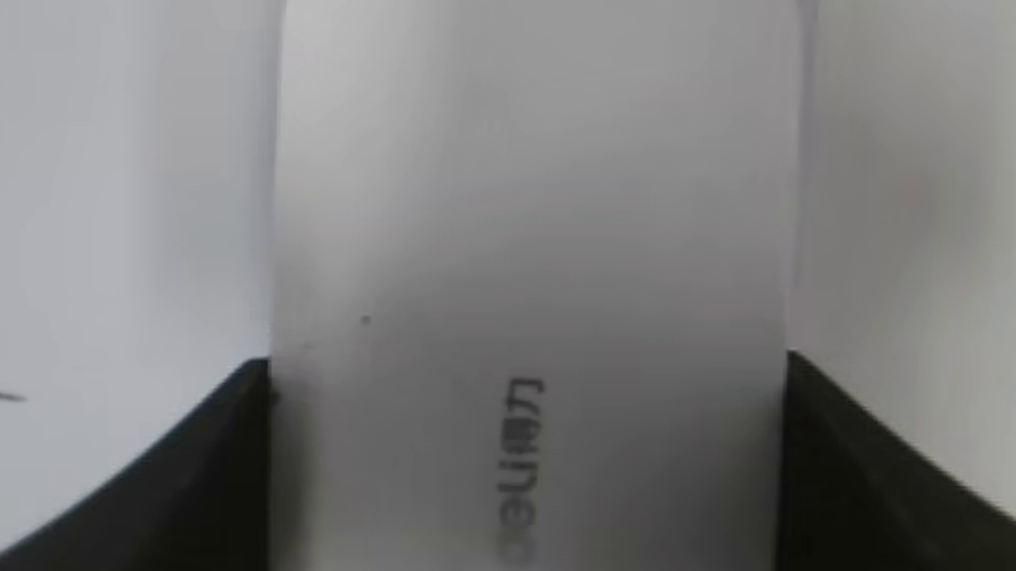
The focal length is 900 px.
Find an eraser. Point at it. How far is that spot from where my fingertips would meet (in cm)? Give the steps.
Where the fingertips would meet: at (518, 414), depth ≈ 12.1 cm
Eraser: at (534, 276), depth ≈ 10.2 cm
Ahead = object depth - fingertip depth = 10.2 - 12.1 = -1.9 cm
Right of the fingertips ≈ 0.2 cm
Down from the fingertips ≈ -2.0 cm
Distance = √(ahead² + right² + down²) = √((-1.9)² + 0.2² + (-2.0)²) = 2.8 cm
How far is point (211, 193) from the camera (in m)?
0.164
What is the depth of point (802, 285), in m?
0.168
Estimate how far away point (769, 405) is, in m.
0.105
